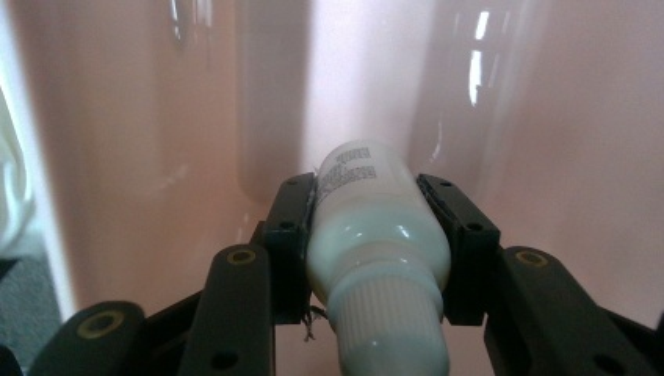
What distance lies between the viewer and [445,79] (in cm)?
17.5

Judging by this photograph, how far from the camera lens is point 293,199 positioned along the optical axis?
0.292 feet

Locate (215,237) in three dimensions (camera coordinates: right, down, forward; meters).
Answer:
(-0.071, 0.030, 0.207)

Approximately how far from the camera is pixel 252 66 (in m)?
0.171

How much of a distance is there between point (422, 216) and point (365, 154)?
2.7 cm

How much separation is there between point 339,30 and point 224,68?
60mm

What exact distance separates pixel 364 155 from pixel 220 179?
123 millimetres

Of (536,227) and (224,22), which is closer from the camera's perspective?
(224,22)

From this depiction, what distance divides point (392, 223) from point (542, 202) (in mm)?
174

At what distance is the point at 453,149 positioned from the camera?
0.623 ft

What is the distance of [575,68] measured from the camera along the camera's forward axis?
6.84 inches

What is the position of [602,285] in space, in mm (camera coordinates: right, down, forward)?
(186, 68, 232)

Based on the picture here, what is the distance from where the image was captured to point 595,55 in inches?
6.76

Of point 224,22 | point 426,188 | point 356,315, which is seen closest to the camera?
point 356,315

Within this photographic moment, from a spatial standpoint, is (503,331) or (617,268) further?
(617,268)

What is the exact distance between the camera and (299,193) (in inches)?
3.65

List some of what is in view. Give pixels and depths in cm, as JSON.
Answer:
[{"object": "white bottle", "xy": [375, 243], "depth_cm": 7.1}]

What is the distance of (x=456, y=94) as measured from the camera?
17.8cm
